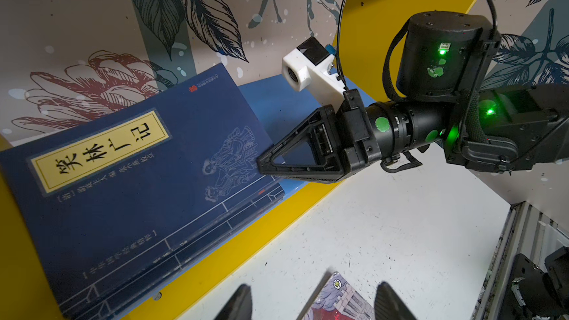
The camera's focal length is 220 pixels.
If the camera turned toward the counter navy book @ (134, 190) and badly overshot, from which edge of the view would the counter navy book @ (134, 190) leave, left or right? Right.
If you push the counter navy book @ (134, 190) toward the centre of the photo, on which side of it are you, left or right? Left.
